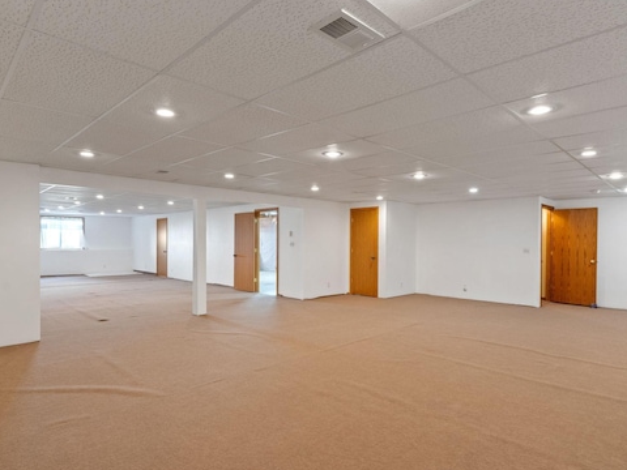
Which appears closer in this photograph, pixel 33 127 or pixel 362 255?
pixel 33 127

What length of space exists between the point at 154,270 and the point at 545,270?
12.7 m

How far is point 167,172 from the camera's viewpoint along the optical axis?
565 cm

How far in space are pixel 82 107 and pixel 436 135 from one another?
9.61ft

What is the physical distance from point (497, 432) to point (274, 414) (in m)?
1.69

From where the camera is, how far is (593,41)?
1811 mm

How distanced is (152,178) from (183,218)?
6595 mm

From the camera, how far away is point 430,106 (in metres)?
2.73

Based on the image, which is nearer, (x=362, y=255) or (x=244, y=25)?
(x=244, y=25)

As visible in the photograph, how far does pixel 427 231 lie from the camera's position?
32.4ft

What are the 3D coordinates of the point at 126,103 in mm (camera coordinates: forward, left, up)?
(2753, 1353, 945)

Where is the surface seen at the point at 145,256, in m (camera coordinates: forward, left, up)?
(14.75, 6.56, -0.86)

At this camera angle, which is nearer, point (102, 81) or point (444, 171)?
point (102, 81)

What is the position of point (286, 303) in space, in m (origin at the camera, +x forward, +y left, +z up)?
(8.26, 0.59, -1.53)

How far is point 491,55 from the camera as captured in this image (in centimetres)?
197

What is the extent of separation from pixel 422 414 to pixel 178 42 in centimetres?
307

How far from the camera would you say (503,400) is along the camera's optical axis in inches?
128

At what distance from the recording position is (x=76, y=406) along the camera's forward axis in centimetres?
312

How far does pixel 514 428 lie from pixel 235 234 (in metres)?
8.95

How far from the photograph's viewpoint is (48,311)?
729cm

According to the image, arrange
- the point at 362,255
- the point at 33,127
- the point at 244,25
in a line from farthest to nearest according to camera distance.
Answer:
the point at 362,255 > the point at 33,127 > the point at 244,25

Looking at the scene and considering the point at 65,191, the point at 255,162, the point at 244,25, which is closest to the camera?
the point at 244,25

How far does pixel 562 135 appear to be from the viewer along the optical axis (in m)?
3.39
